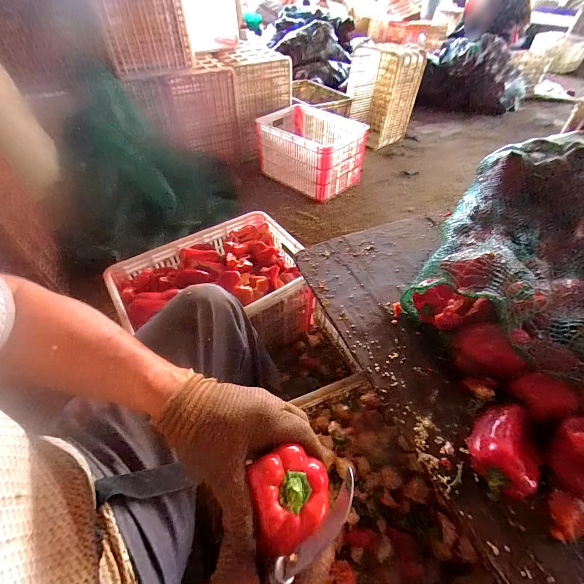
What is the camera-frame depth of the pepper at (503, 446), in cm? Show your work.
Opposite edges: (512, 403), (512, 498)
Real size across the view ≈ 14.1 cm
Apparent size = 498 - 403 = 95 px
Focal length ≈ 300 px
Distance = focal length * real size / apparent size = 300 * 14.1 / 95 = 44.5 cm
